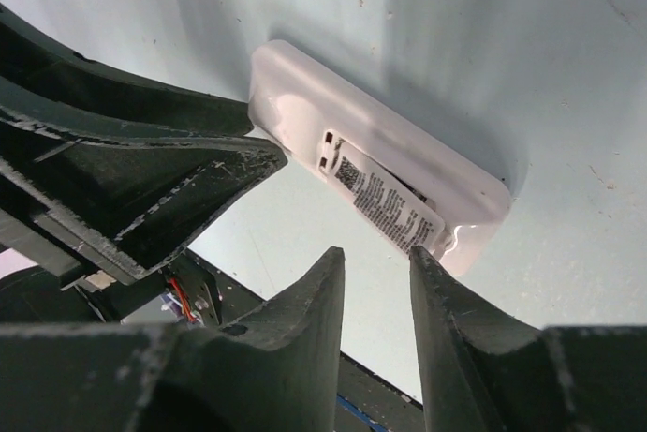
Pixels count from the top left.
Determine the length of the label.
A. 1.2 centimetres B. 5.5 centimetres C. 2.6 centimetres D. 12.0 centimetres
B
